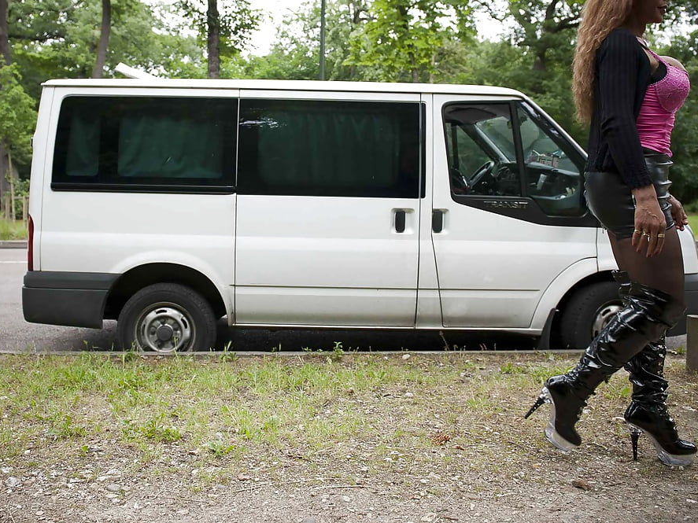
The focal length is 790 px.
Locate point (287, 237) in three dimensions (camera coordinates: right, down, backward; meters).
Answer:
(-0.44, -0.17, -5.62)

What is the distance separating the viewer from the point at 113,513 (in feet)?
10.2

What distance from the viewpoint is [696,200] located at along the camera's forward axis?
35805mm

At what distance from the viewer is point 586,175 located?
11.4 feet

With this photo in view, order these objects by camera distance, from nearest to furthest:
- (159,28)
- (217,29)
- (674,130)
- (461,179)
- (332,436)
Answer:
(332,436)
(461,179)
(217,29)
(674,130)
(159,28)

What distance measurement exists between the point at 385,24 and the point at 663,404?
15.9 meters

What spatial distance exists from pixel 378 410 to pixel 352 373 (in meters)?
0.68

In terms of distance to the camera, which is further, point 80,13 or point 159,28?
point 159,28

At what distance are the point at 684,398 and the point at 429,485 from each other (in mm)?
2016

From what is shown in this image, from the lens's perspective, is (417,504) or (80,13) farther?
(80,13)

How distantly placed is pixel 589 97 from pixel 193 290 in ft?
10.9

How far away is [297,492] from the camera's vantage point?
3.28 meters

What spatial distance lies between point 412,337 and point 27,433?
12.3 ft

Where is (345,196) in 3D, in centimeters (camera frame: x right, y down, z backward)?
(-3, -47, -562)

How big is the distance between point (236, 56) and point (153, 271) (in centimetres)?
1591

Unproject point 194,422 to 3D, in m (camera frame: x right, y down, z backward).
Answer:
(-0.80, 0.84, -4.11)

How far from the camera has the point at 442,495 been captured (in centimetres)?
325

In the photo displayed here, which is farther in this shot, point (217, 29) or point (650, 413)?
point (217, 29)

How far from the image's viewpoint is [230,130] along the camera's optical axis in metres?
5.67

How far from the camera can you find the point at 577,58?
3.51m

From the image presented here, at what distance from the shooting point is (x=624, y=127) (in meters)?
3.20

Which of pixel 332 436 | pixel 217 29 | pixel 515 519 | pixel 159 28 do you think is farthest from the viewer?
pixel 159 28

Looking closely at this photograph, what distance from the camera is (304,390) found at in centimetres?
470
